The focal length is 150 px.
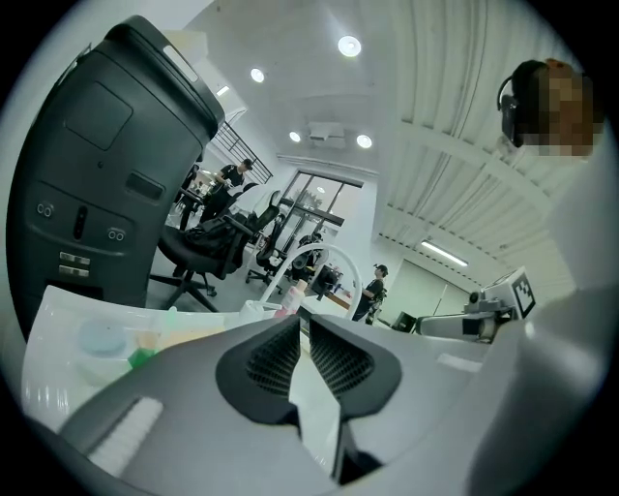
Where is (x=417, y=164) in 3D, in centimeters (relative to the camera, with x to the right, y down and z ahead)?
(151.2, -110.3, 154.1)

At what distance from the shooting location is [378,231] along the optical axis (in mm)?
3898

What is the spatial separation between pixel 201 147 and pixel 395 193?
290.7cm

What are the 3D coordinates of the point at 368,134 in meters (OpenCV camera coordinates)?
(2.005, -3.594, 3.824)

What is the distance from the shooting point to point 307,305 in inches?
39.37

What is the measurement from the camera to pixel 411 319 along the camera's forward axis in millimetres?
3302

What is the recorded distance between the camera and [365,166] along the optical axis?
4.93 metres

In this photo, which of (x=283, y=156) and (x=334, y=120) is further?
(x=283, y=156)

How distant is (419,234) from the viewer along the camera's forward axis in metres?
2.97

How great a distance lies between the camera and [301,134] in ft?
16.69

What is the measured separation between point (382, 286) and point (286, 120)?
6489mm

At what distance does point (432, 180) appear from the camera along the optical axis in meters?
1.60

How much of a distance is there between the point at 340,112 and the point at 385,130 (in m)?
3.76

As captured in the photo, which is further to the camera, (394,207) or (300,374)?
(394,207)

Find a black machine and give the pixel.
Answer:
[105,183]

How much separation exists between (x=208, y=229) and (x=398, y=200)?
119.68 inches

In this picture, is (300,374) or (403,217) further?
(403,217)

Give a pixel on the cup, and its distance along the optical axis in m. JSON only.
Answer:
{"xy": [257, 308], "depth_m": 0.351}

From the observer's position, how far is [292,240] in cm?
582.8
